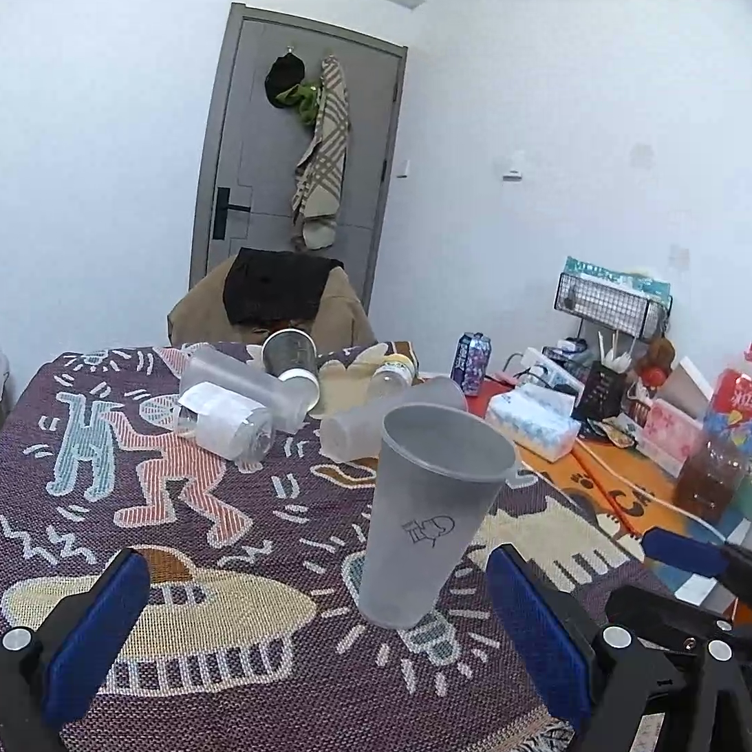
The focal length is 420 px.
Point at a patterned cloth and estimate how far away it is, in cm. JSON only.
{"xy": [256, 728], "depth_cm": 20.3}
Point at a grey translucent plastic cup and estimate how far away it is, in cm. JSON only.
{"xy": [444, 470], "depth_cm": 20.6}
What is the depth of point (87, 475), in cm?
39.3
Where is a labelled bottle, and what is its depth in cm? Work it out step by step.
Pixel: (214, 417)
Edge pixels: (177, 401), (270, 444)
Span in the image = √((270 − 177)² + (444 − 401)²) = 102 px
Physical span ≈ 11.4 cm
Depth = focal length × physical span / span in the image = 420 × 11.4 / 102 = 46.9 cm
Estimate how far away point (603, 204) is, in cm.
83.6
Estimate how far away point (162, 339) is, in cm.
183.4
